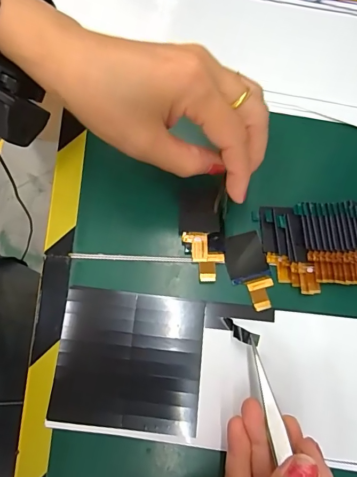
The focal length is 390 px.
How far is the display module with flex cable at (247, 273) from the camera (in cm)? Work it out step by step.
Edge pixels: (237, 234), (261, 311)
True size ≈ 5.4 cm
Size in the image = √((261 - 237)² + (311 - 234)²) = 81 px
Distance = focal length · true size / size in the image = 390 · 5.4 / 81 = 26.0 cm
